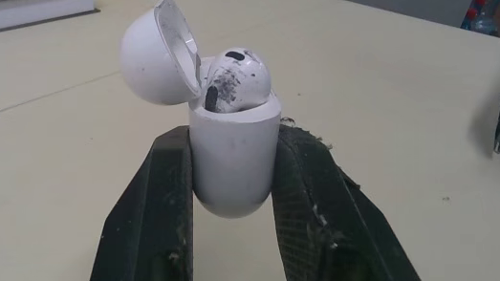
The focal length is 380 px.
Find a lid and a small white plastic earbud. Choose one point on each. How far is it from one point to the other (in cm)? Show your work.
Lid: pixel (158, 52), depth ≈ 7.4 cm
Small white plastic earbud: pixel (239, 85), depth ≈ 7.7 cm
Offset in the image plane ≈ 1.7 cm
Depth offset = 7.7 − 7.4 = 0.3 cm
Distance = √(offset in the image plane² + depth offset²) = √(1.7² + 0.3²) = 1.7 cm
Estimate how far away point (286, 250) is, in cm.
7.5
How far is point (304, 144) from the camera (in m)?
0.078
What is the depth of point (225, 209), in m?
0.084
